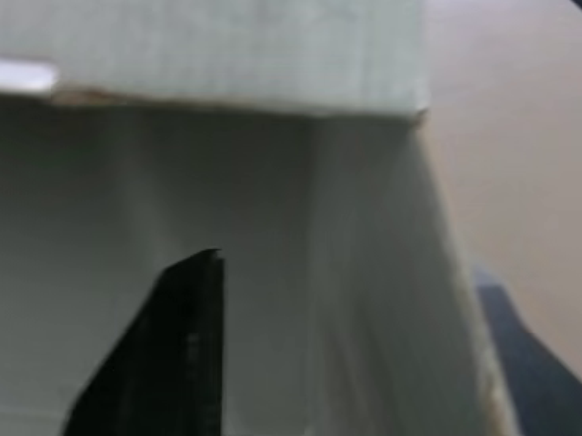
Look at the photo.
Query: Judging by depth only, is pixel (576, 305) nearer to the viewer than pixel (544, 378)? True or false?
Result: False
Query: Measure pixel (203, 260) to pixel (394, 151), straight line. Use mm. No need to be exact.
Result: That's roughly 32 millimetres.
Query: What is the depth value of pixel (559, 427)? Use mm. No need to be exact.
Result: Roughly 65 millimetres from the viewpoint.
